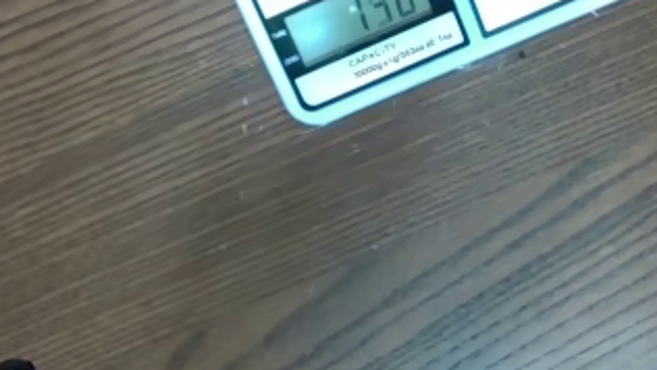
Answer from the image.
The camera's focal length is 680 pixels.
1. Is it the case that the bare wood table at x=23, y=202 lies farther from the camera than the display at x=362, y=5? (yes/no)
yes
